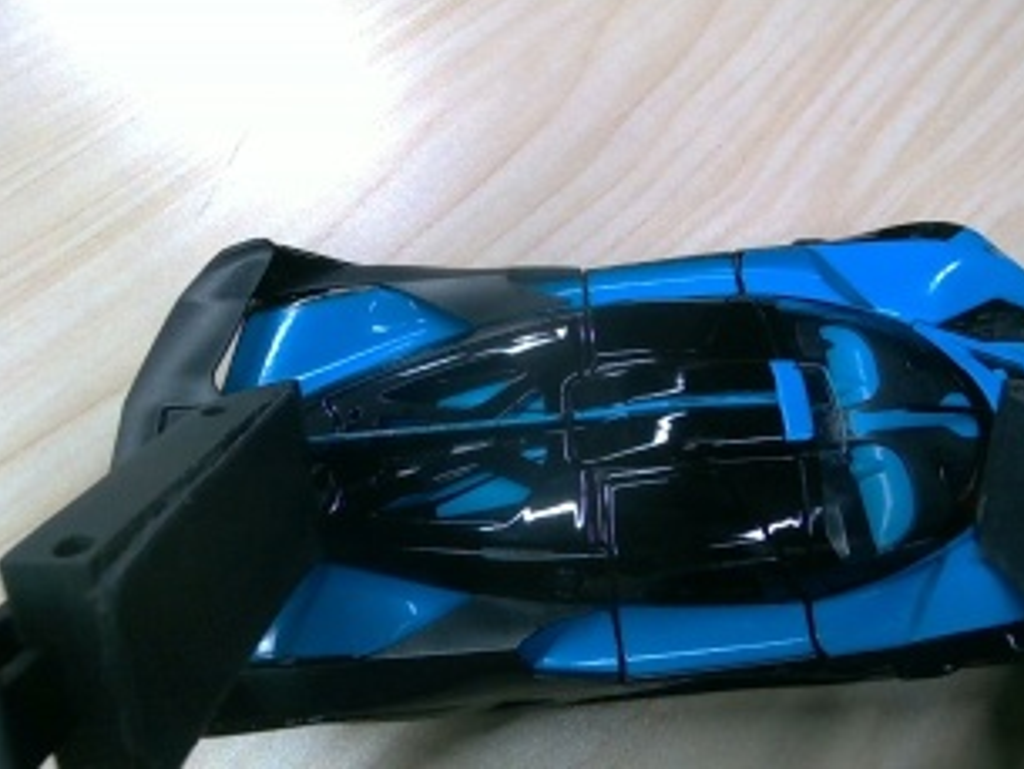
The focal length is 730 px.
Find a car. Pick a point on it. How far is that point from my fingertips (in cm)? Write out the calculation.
Where the fingertips would meet: at (636, 414), depth: about 11.4 cm
Car: at (649, 451), depth: about 9.3 cm
Ahead = object depth - fingertip depth = 9.3 - 11.4 = -2.1 cm
Right of the fingertips: about 0.0 cm
Down from the fingertips: about 0.3 cm
Straight-line distance = sqrt(ahead^2 + right^2 + down^2) = sqrt((-2.1)^2 + 0.0^2 + 0.3^2) = 2.1 cm
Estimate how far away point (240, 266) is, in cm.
10.6
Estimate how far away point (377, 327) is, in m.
0.105
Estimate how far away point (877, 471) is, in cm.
9.7
